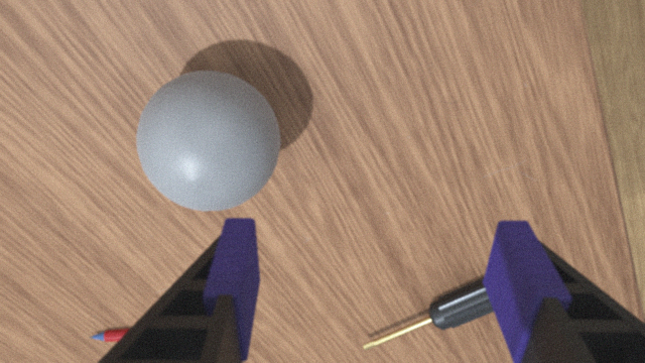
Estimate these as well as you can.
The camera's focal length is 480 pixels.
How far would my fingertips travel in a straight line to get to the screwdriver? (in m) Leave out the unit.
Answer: 0.264
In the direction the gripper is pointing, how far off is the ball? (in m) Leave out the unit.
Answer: 0.109
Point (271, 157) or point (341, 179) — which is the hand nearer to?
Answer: point (271, 157)
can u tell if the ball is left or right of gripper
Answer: left
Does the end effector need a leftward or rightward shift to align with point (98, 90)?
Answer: left
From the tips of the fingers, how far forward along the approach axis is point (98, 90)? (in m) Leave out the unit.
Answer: 0.173
